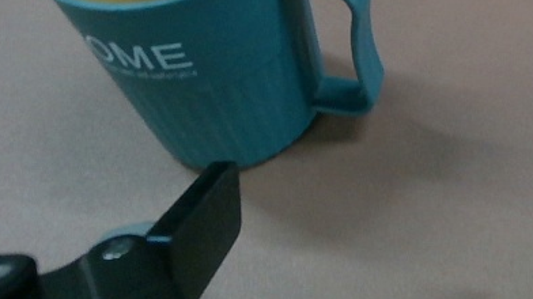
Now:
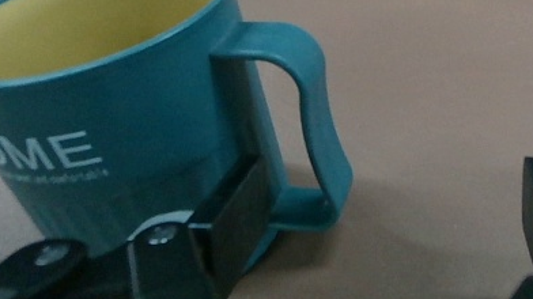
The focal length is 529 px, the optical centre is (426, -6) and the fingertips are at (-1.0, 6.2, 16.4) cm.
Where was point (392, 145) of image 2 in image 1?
[413, 42]
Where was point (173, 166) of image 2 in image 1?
[247, 68]
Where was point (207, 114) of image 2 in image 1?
[273, 28]
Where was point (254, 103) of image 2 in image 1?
[307, 16]
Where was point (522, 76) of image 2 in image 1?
out of view
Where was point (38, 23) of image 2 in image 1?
out of view
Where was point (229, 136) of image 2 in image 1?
[287, 43]
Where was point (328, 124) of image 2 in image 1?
[370, 37]
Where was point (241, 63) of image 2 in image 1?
out of view
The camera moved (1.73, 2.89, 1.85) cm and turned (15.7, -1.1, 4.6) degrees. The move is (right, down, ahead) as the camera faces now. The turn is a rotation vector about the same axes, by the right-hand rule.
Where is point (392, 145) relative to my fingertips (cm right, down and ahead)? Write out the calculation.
In image 1: (413, 42)
Lens distortion: small
Corrected for the turn = (413, 42) rotated by (-15.7, 1.1, -4.6) degrees = (433, 196)
Disparity in y = 196 - 145 = 51 px
Pixels from centre = 196 - (-6) = 202 px
Depth = (focal length * move down - pixels from centre * move ahead) / disparity = (529 * 2.89 - 202 * 1.85) / 51 = (1528.81 - 373.7) / 51 = 1155.11 / 51 = 22.6 cm
Right of the camera = (x - centre x) * depth / focal length = (392 - 426) * 22.6 / 529 = -1.5 cm
Down from the camera = (y - centre y) * depth / focal length = (145 - (-6)) * 22.6 / 529 = 6.5 cm
Offset = (right, down, depth) - fingertips = (-1.5, 6.5, 22.6) - (-1.0, 6.2, 16.4) = (-0.5, 0.3, 6.2) cm
Is that point where the fingertips would close? no
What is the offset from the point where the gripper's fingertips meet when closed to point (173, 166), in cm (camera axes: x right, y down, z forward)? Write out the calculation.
In image 1: (247, 68)
Lens distortion: small
Corrected for the turn = (247, 68) rotated by (-15.7, 1.1, -4.6) degrees = (257, 240)
Disparity in x = 257 - 173 = 84 px
Pixels from centre = 257 - 426 = -169 px
Depth = (focal length * move right - pixels from centre * move ahead) / disparity = (529 * 1.73 - (-169) * 1.85) / 84 = (915.17 - (-312.65)) / 84 = 1227.82 / 84 = 14.6 cm
Right of the camera = (x - centre x) * depth / focal length = (173 - 426) * 14.6 / 529 = -7.0 cm
Down from the camera = (y - centre y) * depth / focal length = (166 - (-6)) * 14.6 / 529 = 4.7 cm
Offset = (right, down, depth) - fingertips = (-7.0, 4.7, 14.6) - (-1.0, 6.2, 16.4) = (-6.0, -1.5, -1.8) cm
Is that point where the fingertips would close? no
